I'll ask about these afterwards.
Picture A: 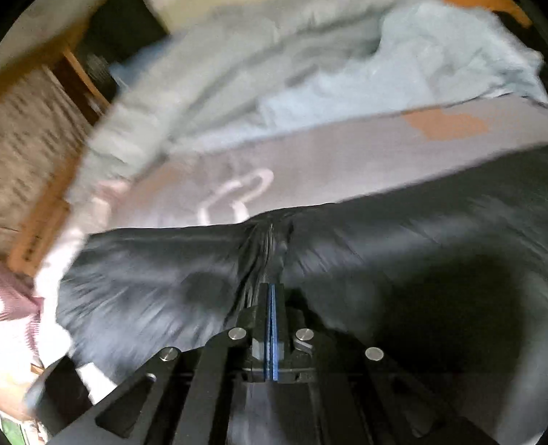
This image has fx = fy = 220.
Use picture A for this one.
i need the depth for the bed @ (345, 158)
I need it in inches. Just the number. 10.0
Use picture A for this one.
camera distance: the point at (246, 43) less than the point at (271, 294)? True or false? False.
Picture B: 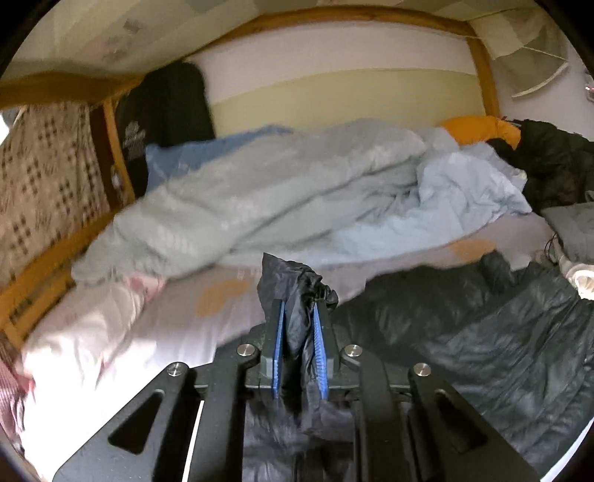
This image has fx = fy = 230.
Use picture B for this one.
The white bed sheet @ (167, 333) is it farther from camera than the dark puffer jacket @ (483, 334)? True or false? True.
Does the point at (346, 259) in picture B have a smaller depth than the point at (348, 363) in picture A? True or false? False.
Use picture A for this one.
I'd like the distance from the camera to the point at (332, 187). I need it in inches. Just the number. 9.3
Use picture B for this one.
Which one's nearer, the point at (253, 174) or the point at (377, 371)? point at (377, 371)
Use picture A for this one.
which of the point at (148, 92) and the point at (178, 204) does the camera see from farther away point at (148, 92)
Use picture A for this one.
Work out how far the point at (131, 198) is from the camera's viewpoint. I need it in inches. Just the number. 21.1
